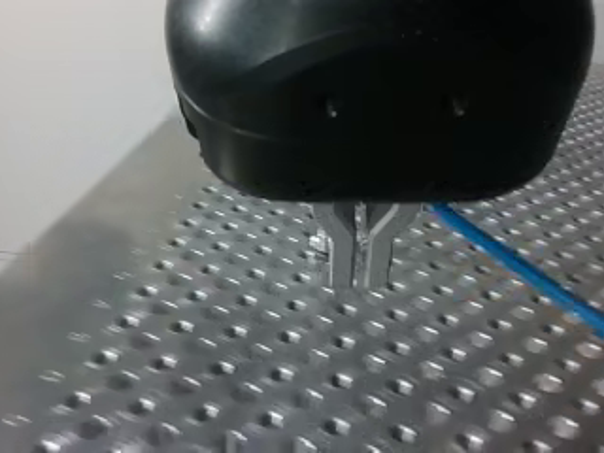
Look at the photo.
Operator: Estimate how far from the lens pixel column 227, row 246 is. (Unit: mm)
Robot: approx. 267 mm
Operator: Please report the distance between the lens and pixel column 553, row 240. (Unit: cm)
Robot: approx. 28.2 cm
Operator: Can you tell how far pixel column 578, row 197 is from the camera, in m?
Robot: approx. 0.331 m
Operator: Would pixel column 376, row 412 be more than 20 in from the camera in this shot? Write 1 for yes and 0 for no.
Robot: 0
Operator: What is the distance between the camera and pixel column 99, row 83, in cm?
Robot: approx. 121.4 cm
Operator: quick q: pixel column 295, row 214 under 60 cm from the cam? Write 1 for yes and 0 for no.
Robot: 1
